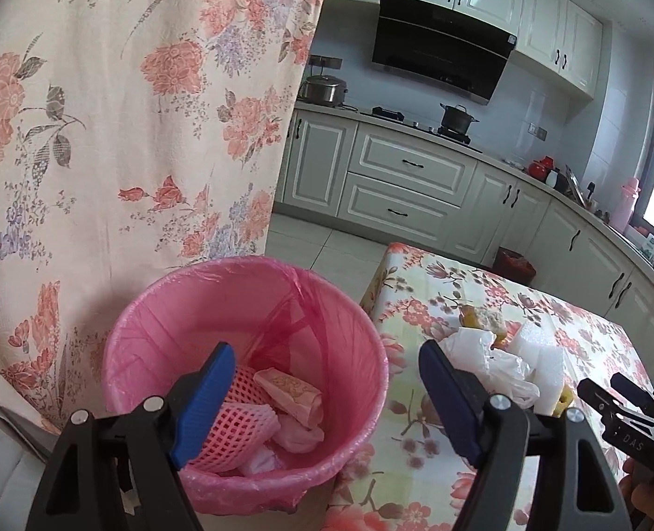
Who is nearer to the camera, pixel column 241, row 346 or pixel column 463, row 60?
=> It looks like pixel column 241, row 346 is nearer.
need distance pixel column 230, row 119 to pixel column 322, row 298
A rough figure will do.
=> Estimated: 31 cm.
In this photo, does pixel column 230, row 119 lie less than 63 cm from the point the shot was taken from?
=> yes
